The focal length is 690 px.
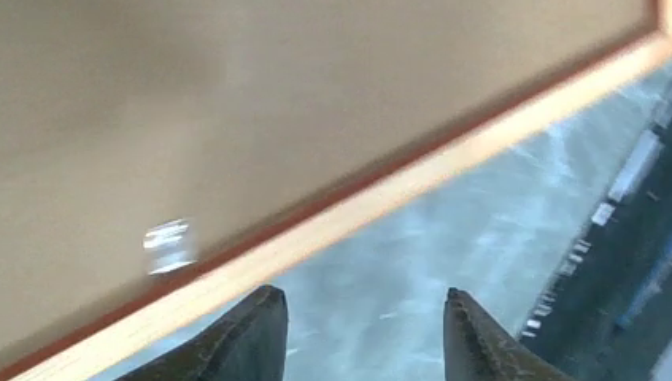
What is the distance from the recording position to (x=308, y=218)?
229 mm

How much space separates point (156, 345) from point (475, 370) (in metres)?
0.164

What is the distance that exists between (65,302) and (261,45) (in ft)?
0.318

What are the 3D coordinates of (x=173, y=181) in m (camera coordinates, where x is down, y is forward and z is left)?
(-0.002, 0.208, 0.048)

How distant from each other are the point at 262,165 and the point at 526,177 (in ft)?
0.396

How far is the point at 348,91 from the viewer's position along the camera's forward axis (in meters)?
0.218

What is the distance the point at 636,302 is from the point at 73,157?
0.935 ft

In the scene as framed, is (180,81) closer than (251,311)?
No

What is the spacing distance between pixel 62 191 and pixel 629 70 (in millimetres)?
205

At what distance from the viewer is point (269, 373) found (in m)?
0.125

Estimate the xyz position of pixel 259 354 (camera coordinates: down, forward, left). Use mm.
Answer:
(27, 114, 12)

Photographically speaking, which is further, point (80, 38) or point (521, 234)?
point (521, 234)

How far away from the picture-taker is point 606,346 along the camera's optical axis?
353 millimetres

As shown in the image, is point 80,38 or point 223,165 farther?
point 223,165

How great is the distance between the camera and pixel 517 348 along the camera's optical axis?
0.103m

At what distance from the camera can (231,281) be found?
227 mm

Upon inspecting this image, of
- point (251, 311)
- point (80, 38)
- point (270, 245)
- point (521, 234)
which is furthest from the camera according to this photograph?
point (521, 234)

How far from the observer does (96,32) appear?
182 mm

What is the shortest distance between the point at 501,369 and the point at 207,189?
0.452 feet

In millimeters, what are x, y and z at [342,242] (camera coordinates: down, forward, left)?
(19, 257, -3)

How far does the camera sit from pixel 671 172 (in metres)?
0.318

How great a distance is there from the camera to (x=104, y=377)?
23.1 centimetres

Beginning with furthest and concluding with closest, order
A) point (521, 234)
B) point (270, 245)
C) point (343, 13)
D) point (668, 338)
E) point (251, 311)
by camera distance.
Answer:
point (668, 338) → point (521, 234) → point (270, 245) → point (343, 13) → point (251, 311)
